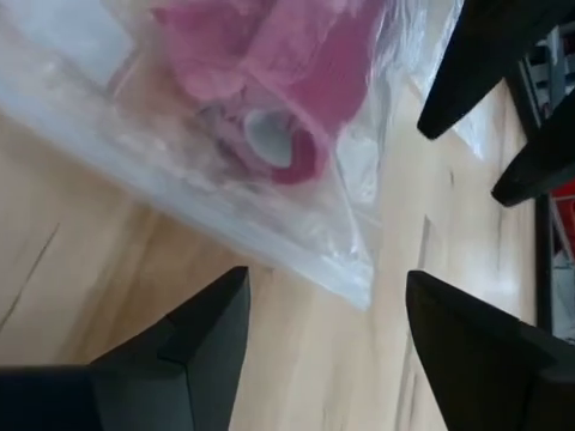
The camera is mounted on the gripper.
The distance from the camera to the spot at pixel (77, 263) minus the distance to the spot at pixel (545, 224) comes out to -46.6 cm.
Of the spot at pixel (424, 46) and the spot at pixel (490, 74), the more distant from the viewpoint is the spot at pixel (424, 46).
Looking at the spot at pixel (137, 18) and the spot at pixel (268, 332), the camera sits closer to the spot at pixel (137, 18).
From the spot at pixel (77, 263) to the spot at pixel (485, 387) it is 9.3 cm.
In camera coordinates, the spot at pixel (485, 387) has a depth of 6.8 cm.
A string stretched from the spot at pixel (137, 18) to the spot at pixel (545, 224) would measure 62.0 cm.
